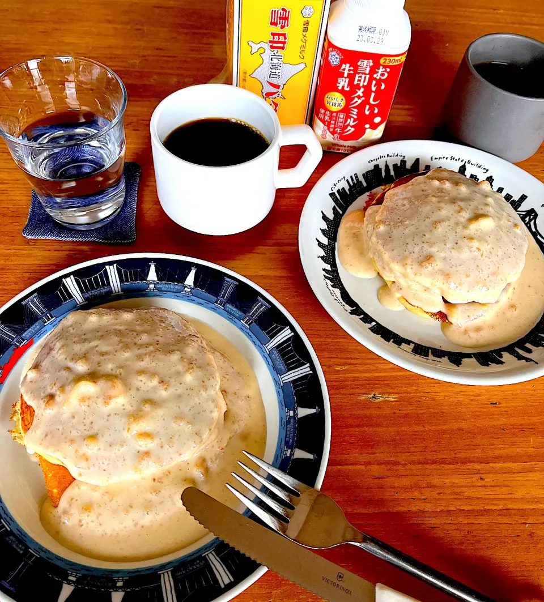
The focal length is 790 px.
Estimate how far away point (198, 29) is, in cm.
72.3
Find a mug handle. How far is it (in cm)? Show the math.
Location: (306, 160)
Opposite edges: (293, 187), (304, 125)
Apparent span = √((304 - 293)² + (187 - 125)²) = 63 px
Real span ≈ 4.6 cm
Distance = focal length × real span / apparent span = 790 × 4.6 / 63 = 57.7 cm
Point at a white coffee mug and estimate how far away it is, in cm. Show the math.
Location: (229, 182)
Opposite edges: (154, 164), (321, 156)
Apparent span = √((321 - 154)² + (164 - 156)²) = 167 px
Real span ≈ 11.8 cm
Distance = focal length × real span / apparent span = 790 × 11.8 / 167 = 55.8 cm
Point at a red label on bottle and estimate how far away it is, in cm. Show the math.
Location: (354, 95)
Opposite edges: (335, 149), (370, 53)
Apparent span = √((370 - 335)² + (149 - 53)²) = 102 px
Real span ≈ 7.7 cm
Distance = focal length × real span / apparent span = 790 × 7.7 / 102 = 59.6 cm
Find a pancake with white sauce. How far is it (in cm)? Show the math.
Location: (126, 407)
Opposite edges: (86, 555), (178, 315)
Apparent span = √((178 - 86)² + (555 - 315)²) = 257 px
Real span ≈ 15.6 cm
Distance = focal length × real span / apparent span = 790 × 15.6 / 257 = 48.0 cm
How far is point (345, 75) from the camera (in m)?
0.58
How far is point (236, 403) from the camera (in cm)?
51.3
